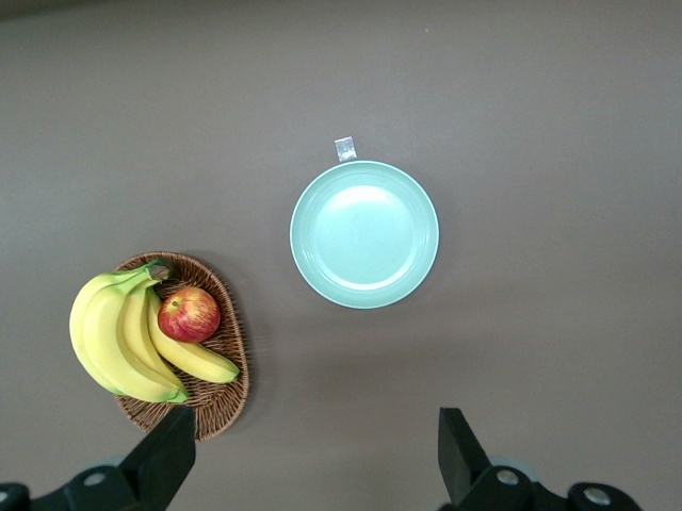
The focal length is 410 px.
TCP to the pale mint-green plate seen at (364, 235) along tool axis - 0.412 m.
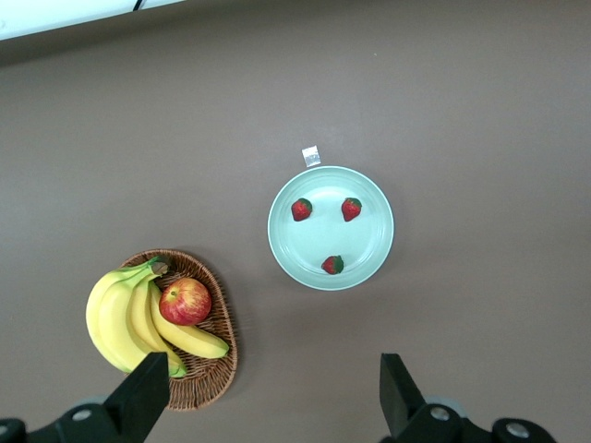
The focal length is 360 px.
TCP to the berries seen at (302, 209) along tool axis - 0.407 m.
